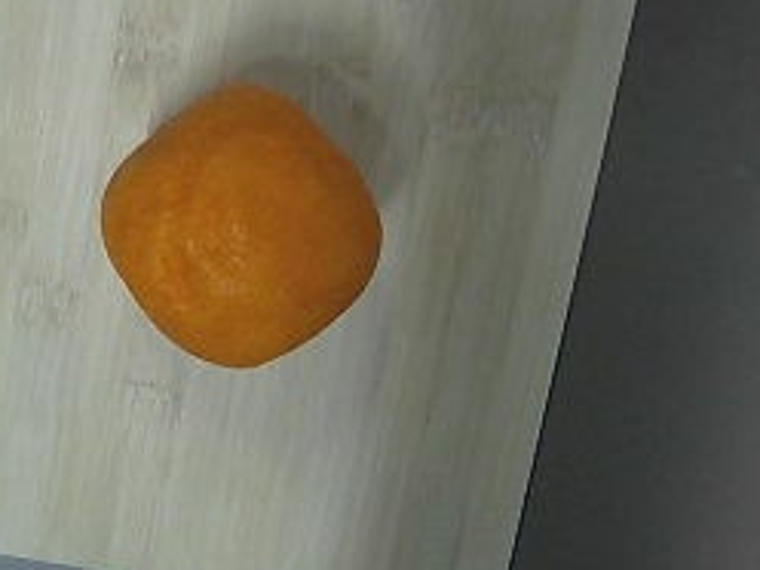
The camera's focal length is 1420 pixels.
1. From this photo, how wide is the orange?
6.8 centimetres
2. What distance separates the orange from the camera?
36.8 centimetres
